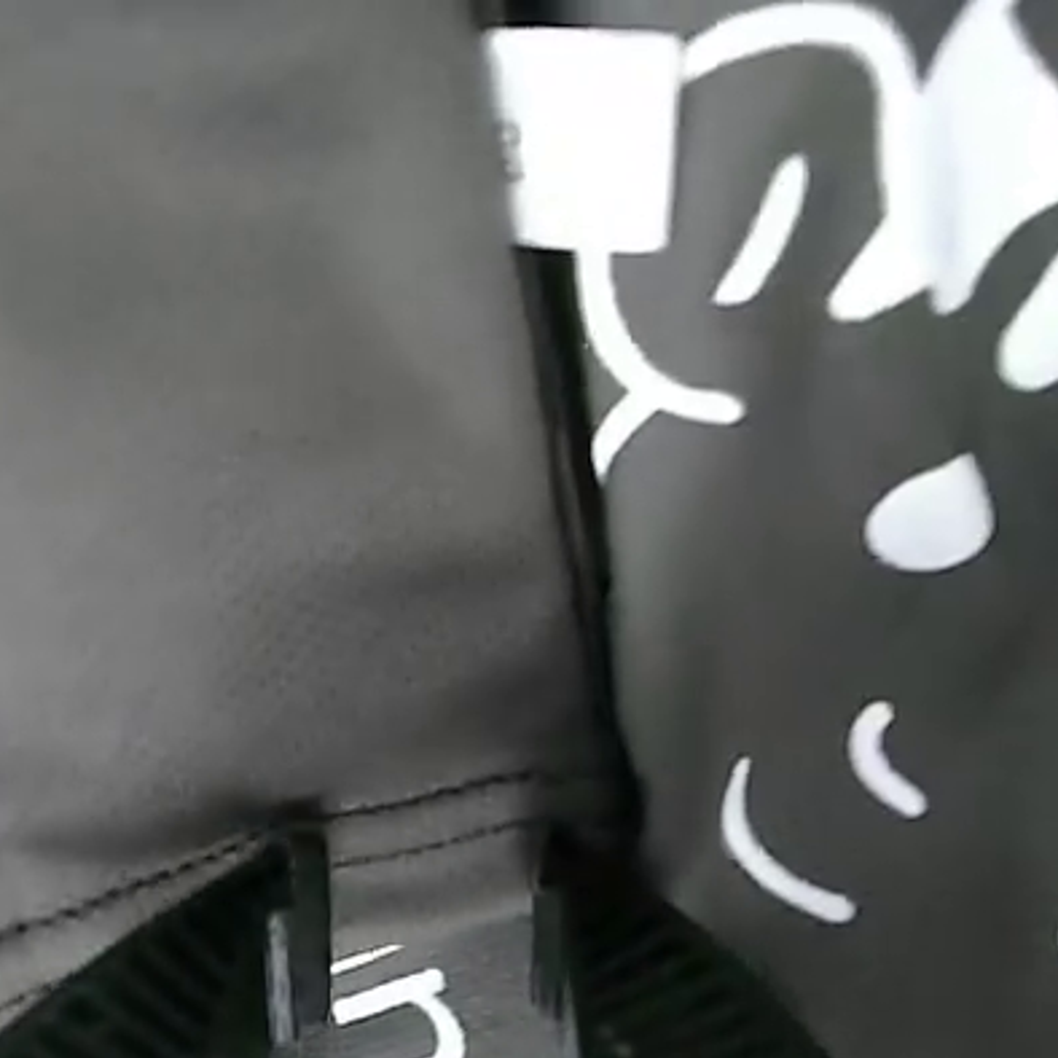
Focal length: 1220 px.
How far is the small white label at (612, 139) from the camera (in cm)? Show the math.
Actual span ≈ 1.3 cm
Edges: (506, 139), (672, 139)
Apparent span = 672 − 506 = 166 px
Depth = focal length × actual span ÷ apparent span = 1220 × 1.3 ÷ 166 = 9.6 cm
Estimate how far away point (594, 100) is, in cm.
9.9
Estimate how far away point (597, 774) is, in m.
0.13
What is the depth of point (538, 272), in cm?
10.6
